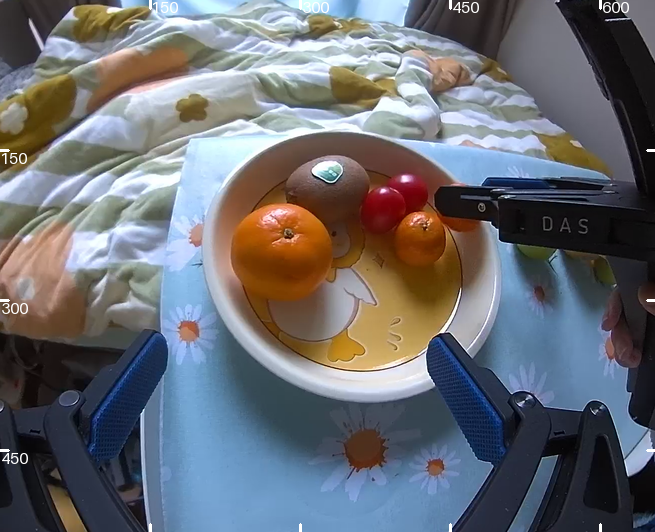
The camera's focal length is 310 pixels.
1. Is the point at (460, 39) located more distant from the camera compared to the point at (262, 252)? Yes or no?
yes
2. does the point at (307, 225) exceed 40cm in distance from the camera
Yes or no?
no
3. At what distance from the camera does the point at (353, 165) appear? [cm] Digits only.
21.2
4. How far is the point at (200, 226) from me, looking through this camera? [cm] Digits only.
21.6
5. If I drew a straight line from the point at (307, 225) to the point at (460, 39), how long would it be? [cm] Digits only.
152.2
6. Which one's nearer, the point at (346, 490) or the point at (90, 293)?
point at (346, 490)
